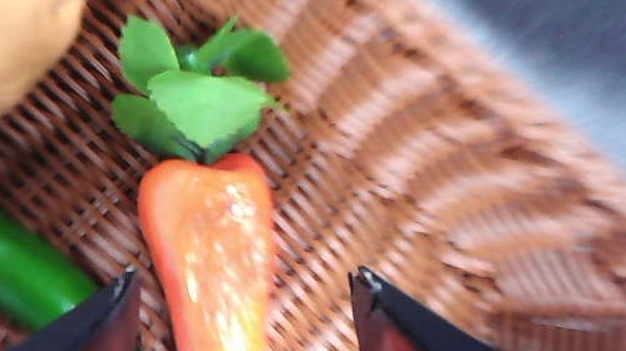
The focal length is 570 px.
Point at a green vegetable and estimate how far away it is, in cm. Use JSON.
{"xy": [197, 109], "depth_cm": 14.1}
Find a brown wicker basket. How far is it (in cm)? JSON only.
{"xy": [415, 164], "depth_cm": 19.0}
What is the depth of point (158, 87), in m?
0.139
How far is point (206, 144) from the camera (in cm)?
14.6
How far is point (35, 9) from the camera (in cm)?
16.0
